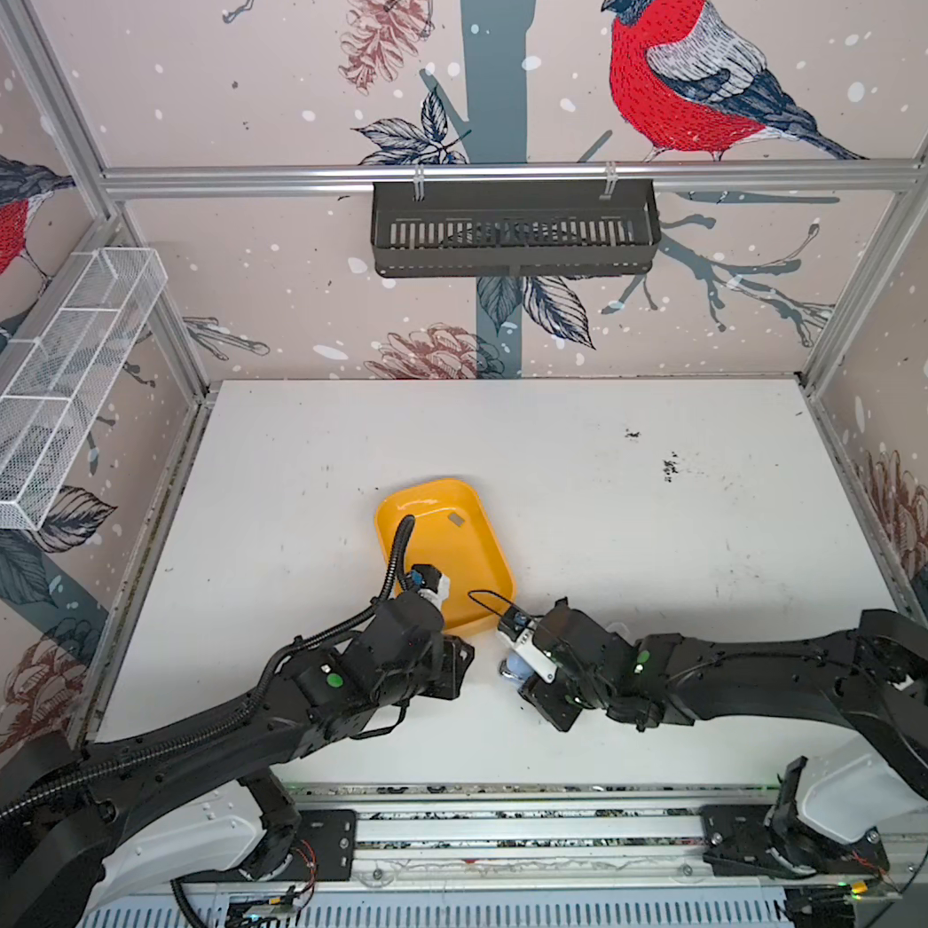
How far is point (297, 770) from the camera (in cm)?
81.8
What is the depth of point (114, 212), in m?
0.963
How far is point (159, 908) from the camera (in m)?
0.717
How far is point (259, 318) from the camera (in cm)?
118.3
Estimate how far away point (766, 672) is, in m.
0.531
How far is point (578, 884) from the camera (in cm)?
72.6
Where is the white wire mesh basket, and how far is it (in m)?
(11, 459), 0.726 m
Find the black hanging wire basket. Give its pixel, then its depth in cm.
(512, 229), 105.8 cm
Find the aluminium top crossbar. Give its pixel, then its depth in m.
(86, 179), 0.926 m
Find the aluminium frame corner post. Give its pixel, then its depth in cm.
(21, 26), 77.7 cm
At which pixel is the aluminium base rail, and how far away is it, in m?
(537, 862), 0.738 m
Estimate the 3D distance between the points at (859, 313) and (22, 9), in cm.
129.8
